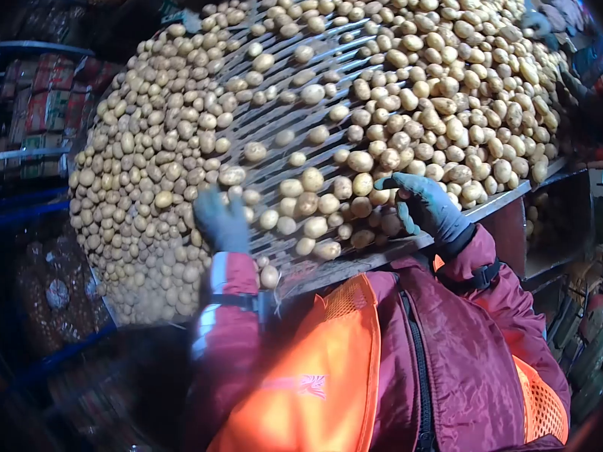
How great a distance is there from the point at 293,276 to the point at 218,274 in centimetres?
20.2

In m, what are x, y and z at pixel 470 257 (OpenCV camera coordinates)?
(0.252, 0.049, 0.276)

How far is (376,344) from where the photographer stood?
187 mm

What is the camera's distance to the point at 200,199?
517mm

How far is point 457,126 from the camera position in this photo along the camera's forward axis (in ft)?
1.245

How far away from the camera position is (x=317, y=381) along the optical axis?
0.566 feet

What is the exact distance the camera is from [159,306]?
0.622 meters

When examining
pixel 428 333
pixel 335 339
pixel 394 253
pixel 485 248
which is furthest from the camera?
pixel 394 253

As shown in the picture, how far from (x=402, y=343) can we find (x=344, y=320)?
0.286 feet

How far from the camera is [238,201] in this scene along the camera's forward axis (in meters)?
0.512

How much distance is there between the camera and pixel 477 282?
0.286 metres

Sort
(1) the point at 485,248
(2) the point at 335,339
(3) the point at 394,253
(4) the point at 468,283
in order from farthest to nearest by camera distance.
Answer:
(3) the point at 394,253 → (4) the point at 468,283 → (1) the point at 485,248 → (2) the point at 335,339

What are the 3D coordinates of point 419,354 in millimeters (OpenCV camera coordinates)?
(102, 111, 158)

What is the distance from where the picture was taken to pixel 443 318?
0.195 metres

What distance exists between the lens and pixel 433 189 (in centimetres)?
31.5

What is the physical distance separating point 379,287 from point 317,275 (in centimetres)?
17.7

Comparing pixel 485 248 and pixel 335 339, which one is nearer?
pixel 335 339

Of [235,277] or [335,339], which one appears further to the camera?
[235,277]

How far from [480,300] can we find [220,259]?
46.3 centimetres

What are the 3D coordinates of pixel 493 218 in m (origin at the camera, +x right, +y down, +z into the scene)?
(0.543, -0.016, 0.489)

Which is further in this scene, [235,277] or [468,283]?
[235,277]

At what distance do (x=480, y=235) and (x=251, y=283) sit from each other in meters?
0.419

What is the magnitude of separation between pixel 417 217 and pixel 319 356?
10.61 inches
